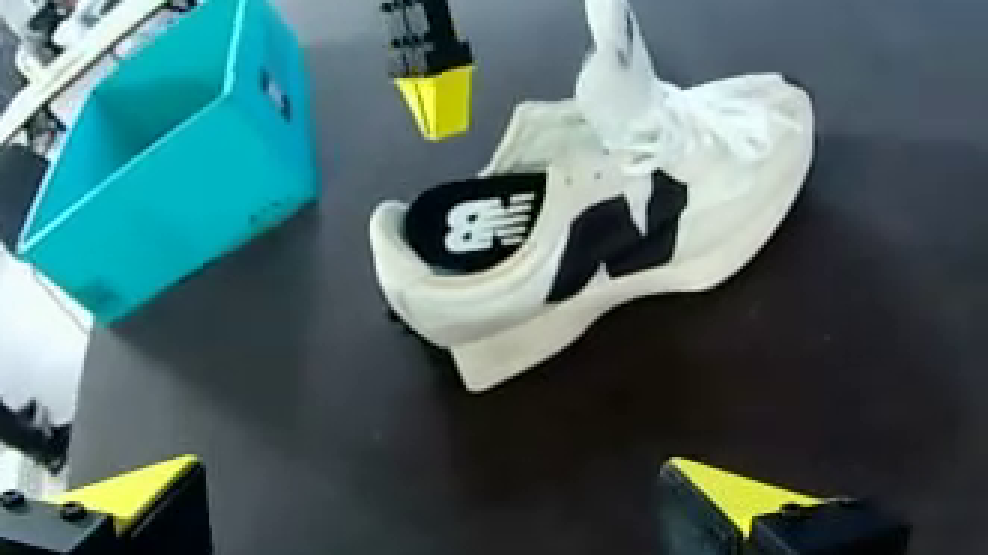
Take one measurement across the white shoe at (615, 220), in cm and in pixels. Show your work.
Physical span: about 14.1 cm
Endpoints: (511, 123), (690, 290)
Apparent span = sqrt((690 - 511)^2 + (290 - 123)^2) = 245 px
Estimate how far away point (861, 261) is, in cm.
30.9
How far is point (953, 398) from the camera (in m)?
0.234
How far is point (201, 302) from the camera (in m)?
0.580
